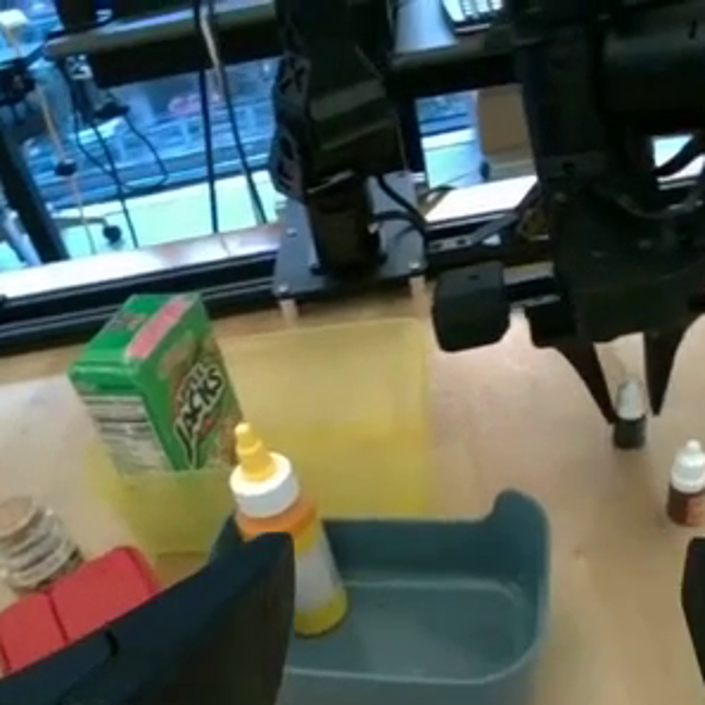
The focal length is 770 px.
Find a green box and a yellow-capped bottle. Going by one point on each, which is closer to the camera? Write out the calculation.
Green box: at (153, 383), depth ≈ 38.1 cm
Yellow-capped bottle: at (278, 511), depth ≈ 33.1 cm
Comparison: 33.1 < 38.1
Answer: yellow-capped bottle
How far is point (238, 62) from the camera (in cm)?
96.5
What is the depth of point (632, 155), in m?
0.345
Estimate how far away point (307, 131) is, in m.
0.535
